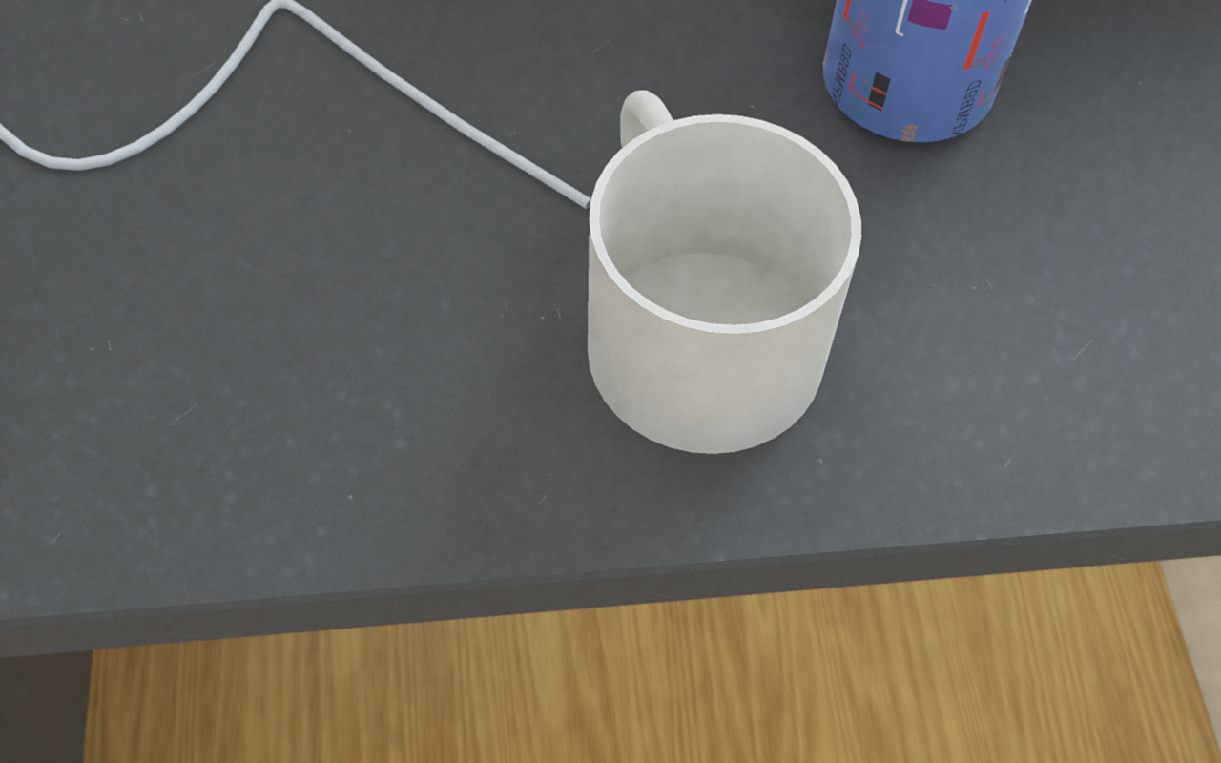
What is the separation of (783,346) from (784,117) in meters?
0.164

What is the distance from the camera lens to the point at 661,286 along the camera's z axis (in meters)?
0.526

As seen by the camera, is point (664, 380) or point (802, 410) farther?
point (802, 410)

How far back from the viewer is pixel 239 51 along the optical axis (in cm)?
58.1

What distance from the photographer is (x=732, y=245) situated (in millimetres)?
528

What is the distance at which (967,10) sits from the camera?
0.501 meters

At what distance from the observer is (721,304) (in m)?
0.523

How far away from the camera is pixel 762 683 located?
136.2 cm

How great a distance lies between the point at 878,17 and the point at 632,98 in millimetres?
99

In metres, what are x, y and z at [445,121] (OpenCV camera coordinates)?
(-0.066, -0.104, 0.568)

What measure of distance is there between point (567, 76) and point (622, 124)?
8.1 centimetres

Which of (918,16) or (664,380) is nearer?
(664,380)

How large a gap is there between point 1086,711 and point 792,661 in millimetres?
283

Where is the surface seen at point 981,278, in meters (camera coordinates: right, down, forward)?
(0.140, -0.039, 0.536)

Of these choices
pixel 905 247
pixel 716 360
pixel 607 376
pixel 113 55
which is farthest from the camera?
pixel 113 55

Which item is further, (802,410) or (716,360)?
(802,410)

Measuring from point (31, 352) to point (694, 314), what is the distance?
24.0 cm

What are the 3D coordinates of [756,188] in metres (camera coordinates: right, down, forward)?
(0.051, -0.068, 0.496)

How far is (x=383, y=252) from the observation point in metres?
0.536

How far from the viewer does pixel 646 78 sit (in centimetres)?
58.4

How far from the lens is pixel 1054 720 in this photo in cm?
134.9

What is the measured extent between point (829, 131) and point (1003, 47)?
0.250 feet

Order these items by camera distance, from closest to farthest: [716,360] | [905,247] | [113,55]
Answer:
1. [716,360]
2. [905,247]
3. [113,55]
